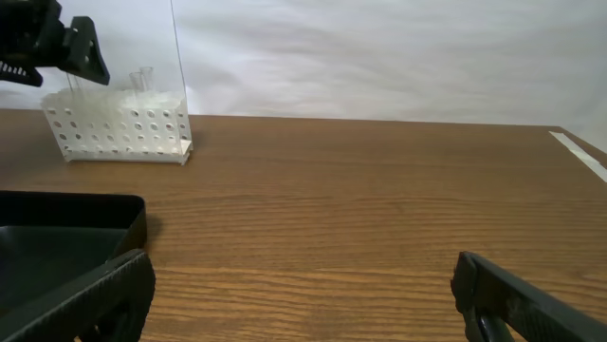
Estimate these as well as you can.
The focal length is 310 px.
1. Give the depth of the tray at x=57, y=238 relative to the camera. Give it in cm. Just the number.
33
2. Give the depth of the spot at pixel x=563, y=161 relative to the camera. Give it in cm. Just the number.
51
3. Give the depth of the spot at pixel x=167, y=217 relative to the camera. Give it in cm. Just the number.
36
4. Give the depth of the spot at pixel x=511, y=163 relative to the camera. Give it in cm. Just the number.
50
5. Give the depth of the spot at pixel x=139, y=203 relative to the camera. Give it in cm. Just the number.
32
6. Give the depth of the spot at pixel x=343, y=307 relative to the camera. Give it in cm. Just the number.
27
